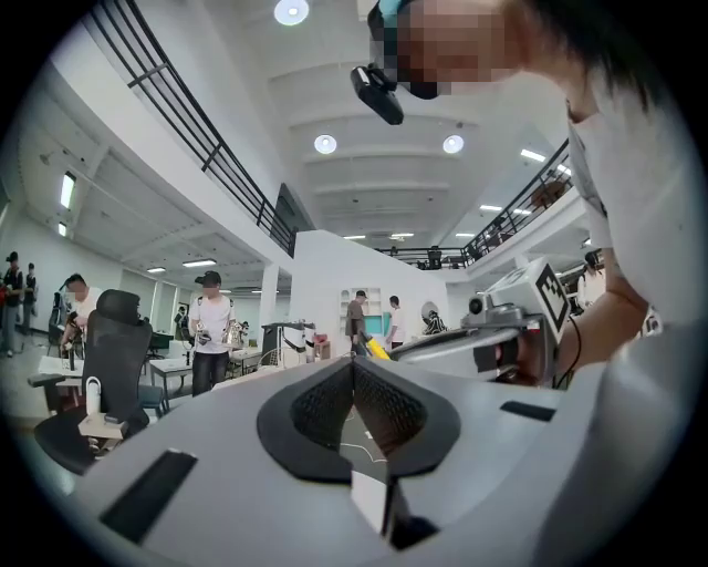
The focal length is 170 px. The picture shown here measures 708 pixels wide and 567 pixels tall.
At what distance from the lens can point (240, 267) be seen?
4.02 metres

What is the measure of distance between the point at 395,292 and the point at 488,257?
3.24m

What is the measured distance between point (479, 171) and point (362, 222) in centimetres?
511.1

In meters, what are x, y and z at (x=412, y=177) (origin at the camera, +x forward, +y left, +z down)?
(5.201, -2.098, -3.688)

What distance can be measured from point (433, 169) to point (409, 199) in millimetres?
1514

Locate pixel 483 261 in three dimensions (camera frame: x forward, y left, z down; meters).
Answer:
(4.489, -4.154, -0.616)

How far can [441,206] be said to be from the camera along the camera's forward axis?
6372 millimetres

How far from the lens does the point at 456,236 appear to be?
25.128ft

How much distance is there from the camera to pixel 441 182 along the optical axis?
5.26 m

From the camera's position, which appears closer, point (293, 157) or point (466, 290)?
point (293, 157)

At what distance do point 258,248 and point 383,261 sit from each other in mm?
2967

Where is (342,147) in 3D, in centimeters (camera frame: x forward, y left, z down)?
(418.2, 31.7, -397.2)

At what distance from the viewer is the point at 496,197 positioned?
5.01m

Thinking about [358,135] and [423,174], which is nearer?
[358,135]

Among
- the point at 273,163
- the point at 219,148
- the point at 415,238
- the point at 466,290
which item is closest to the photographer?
the point at 219,148

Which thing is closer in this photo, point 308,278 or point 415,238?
point 308,278

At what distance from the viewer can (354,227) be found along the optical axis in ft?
25.36

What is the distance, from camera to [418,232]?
811.7cm

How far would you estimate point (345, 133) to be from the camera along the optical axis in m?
3.77

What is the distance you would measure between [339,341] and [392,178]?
18.143 ft

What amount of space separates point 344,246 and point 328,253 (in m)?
0.49

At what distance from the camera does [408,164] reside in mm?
4724

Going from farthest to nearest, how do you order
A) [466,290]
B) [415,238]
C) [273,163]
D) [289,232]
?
[415,238] → [466,290] → [289,232] → [273,163]
